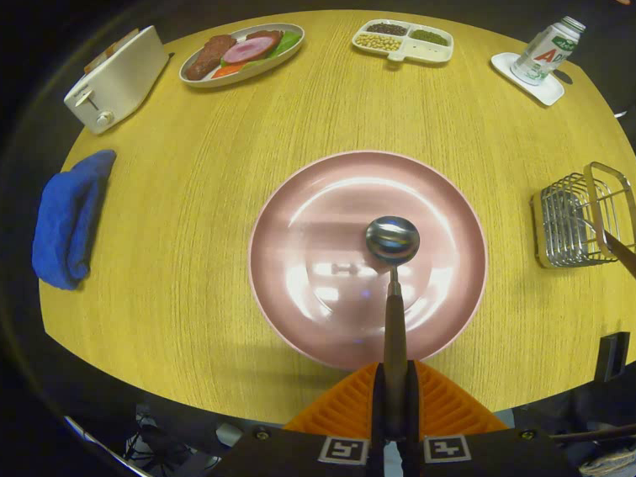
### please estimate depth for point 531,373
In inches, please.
7.4 inches

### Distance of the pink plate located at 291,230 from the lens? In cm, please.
24.0 centimetres

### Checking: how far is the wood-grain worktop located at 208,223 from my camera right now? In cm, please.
25.9 centimetres

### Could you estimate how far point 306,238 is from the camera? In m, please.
0.240 metres

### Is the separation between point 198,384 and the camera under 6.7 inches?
No

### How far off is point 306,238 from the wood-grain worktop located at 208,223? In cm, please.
10.7 centimetres

